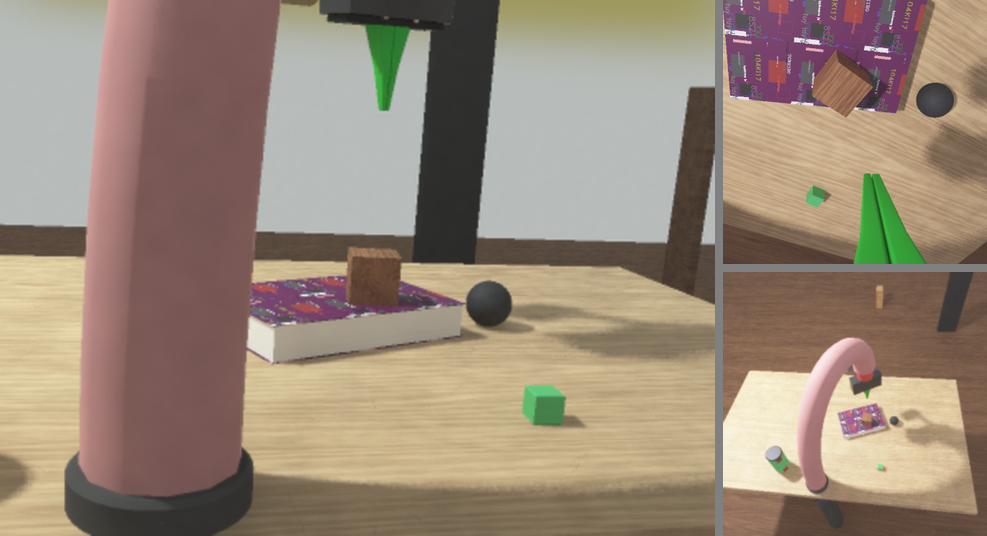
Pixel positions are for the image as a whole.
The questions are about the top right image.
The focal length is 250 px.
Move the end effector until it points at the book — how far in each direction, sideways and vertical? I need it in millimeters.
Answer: 44 mm left, 39 mm up
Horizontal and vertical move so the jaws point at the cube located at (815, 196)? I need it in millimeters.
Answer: 48 mm left, 205 mm down
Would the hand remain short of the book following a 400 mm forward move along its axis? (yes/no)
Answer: no
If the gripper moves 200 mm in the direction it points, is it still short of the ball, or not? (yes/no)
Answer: no
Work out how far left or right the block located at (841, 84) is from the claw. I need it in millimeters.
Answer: 12 mm left
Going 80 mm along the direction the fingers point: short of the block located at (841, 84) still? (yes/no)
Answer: yes
